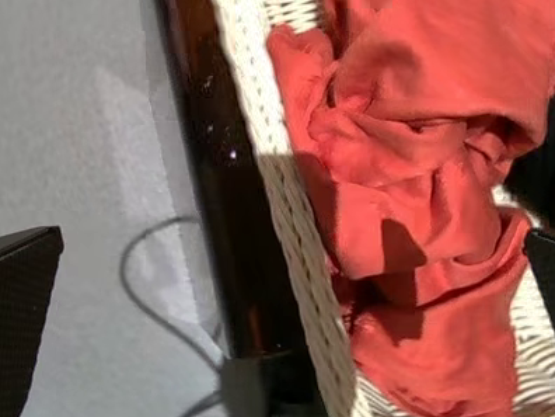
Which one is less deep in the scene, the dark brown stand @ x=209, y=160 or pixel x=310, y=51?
pixel x=310, y=51

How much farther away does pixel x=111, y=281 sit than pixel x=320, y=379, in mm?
394 millimeters

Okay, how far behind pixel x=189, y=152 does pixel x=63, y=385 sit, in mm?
303 millimeters

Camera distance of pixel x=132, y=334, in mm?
623 millimeters

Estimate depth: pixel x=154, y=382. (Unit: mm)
621 millimeters

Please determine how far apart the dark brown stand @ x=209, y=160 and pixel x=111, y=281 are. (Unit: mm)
378 millimeters

